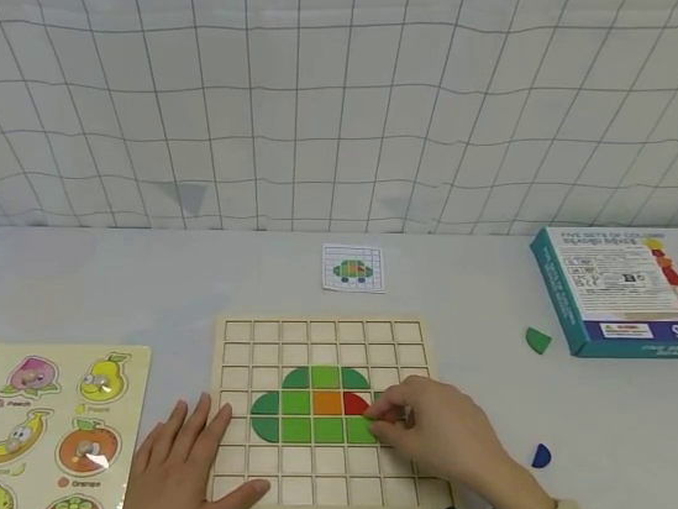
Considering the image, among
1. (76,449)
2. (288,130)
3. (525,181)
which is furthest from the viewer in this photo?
(525,181)

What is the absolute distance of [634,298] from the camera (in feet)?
2.114

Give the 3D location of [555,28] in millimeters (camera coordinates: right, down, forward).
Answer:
(180, -211, 531)

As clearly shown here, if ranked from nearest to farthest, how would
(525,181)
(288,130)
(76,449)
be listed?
1. (76,449)
2. (288,130)
3. (525,181)

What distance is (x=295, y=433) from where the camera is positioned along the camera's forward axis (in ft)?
1.758

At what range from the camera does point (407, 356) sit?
2.005 ft

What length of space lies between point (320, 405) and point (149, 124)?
1.142ft

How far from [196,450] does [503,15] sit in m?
0.479

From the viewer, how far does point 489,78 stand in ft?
1.839

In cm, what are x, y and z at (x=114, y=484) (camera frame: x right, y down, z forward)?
(-19.4, 22.0, 48.7)

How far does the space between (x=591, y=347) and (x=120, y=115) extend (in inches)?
20.76

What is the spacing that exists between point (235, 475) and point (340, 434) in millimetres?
103

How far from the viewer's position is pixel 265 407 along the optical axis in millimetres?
550

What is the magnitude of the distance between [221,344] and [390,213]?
0.858 ft

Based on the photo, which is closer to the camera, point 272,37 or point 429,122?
point 272,37

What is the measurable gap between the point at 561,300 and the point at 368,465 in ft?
0.950

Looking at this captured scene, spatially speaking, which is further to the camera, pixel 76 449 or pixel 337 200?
pixel 337 200

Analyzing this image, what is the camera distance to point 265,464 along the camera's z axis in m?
0.515

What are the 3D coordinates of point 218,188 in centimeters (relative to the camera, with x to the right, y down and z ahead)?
(-13.6, -8.2, 65.7)

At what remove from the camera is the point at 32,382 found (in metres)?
0.541

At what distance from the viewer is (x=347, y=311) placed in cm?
64.4

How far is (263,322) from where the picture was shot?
0.620 meters

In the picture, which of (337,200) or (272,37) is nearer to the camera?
(272,37)
